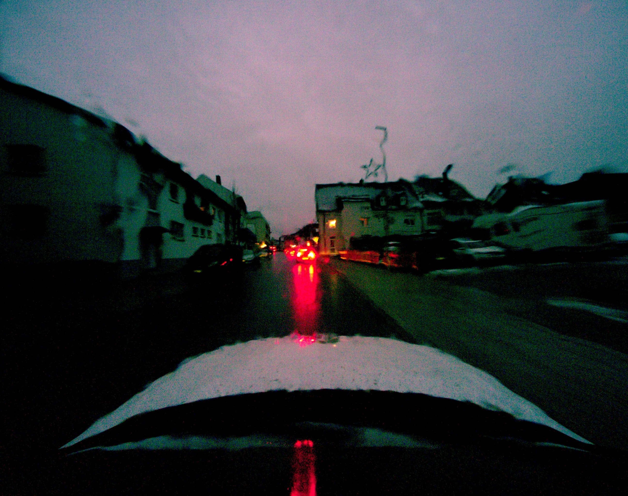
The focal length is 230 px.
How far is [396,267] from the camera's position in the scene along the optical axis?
13743mm

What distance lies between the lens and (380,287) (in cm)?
826

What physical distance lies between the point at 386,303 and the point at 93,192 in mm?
14053

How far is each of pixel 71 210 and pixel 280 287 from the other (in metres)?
11.0

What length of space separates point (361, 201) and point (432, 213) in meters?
12.1

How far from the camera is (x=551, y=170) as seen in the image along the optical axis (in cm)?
581

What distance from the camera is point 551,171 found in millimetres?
5813

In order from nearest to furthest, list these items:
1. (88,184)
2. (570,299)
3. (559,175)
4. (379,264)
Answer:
(570,299)
(559,175)
(88,184)
(379,264)

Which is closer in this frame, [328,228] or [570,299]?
[570,299]

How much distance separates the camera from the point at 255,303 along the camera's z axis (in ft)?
21.8

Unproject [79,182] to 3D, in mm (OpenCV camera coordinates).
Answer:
(-11324, -2997, 11143)

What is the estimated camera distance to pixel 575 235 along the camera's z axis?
11.0 metres

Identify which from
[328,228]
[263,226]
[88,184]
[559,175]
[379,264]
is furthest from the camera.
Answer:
[263,226]

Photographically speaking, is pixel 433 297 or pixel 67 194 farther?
pixel 67 194

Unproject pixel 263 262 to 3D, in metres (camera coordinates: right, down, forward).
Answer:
(-9.04, 2.57, 38.82)

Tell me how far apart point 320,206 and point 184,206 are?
801 inches

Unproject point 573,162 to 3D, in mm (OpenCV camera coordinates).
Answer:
(6038, -1971, 5558)

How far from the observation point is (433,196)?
37.8 meters

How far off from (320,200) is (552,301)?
3311 cm

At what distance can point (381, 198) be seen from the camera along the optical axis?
3563cm

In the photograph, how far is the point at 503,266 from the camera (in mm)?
11533

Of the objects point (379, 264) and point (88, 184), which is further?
point (379, 264)

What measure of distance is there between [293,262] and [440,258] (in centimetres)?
1395
